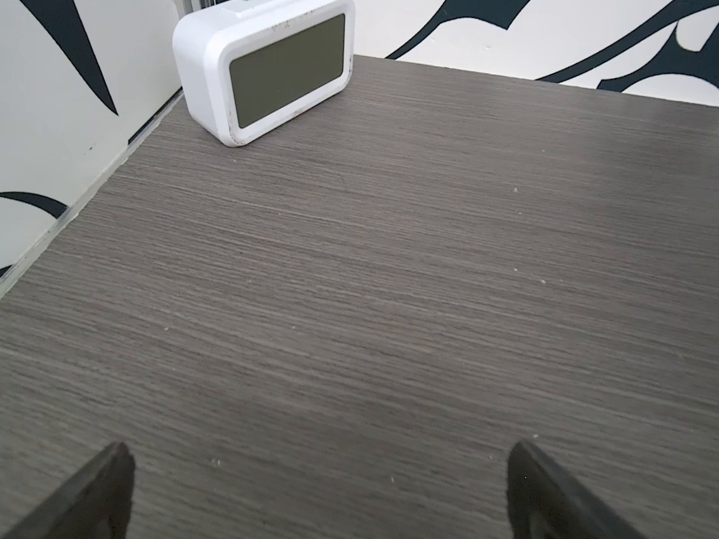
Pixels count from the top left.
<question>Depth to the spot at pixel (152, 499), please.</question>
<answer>14.6 centimetres.</answer>
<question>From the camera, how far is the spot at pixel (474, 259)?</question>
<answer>23.7 centimetres.</answer>
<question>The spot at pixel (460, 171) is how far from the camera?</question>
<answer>28.5 centimetres.</answer>
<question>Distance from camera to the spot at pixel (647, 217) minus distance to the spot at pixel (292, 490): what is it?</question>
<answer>11.8 centimetres.</answer>
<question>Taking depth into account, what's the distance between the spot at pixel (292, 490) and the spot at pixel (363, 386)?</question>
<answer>5.1 centimetres.</answer>
